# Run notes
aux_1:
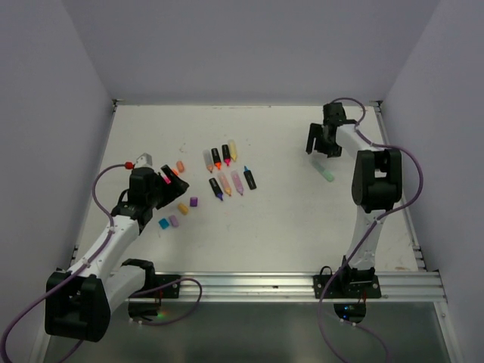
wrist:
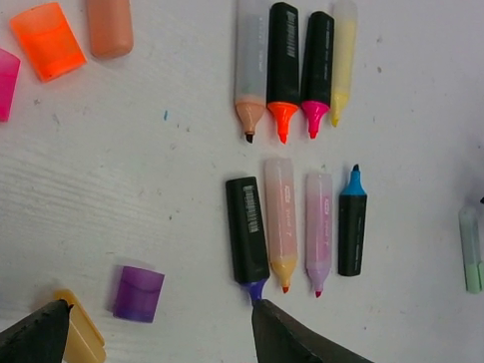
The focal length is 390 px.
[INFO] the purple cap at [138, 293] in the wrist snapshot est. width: 2.5 cm
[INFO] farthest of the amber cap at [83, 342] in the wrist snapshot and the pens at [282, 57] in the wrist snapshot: the pens
